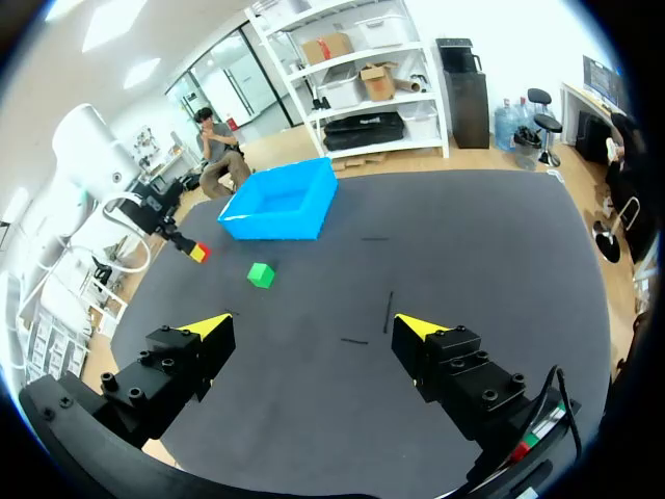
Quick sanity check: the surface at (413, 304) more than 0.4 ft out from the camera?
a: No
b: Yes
b: Yes
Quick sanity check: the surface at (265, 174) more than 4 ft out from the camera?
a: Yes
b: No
b: No
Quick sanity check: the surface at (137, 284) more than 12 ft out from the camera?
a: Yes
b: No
b: No
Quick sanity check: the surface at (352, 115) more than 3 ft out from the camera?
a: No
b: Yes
b: Yes
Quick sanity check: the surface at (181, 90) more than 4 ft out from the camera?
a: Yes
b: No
a: Yes
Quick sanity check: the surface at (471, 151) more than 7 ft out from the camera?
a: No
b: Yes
a: No
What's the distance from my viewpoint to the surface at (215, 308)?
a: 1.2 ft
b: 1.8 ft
a: 1.2 ft
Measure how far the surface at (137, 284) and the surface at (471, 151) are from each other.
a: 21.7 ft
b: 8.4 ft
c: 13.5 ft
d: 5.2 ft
c: 13.5 ft
